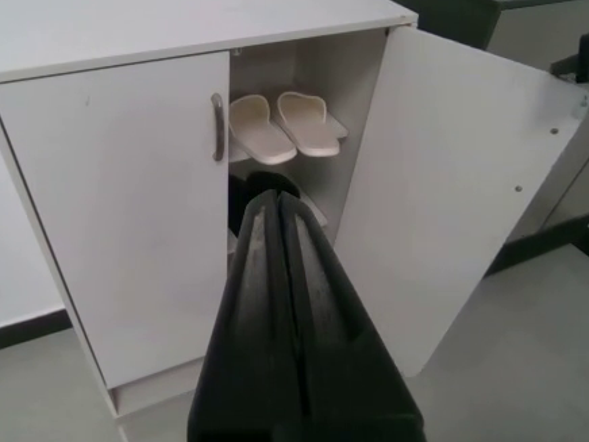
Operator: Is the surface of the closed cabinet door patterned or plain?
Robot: The closed door is plain white with no printed pattern.
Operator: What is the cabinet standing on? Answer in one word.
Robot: floor
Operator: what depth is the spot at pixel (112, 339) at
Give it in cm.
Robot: 83.0
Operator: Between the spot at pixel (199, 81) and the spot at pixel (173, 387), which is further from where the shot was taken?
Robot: spot at pixel (173, 387)
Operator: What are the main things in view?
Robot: cabinet, pale slippers, dark gripper, floor
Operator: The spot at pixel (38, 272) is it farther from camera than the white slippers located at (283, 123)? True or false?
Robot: True
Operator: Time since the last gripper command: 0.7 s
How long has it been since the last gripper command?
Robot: 0.7 s
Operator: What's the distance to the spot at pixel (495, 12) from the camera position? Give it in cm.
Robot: 81.1
